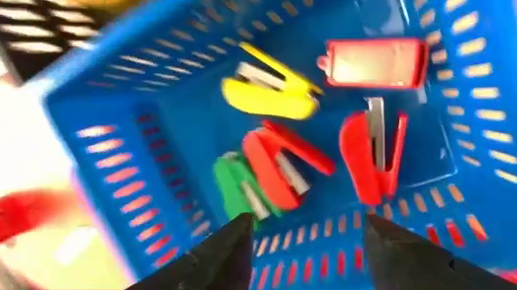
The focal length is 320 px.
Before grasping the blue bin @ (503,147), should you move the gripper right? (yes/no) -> Yes
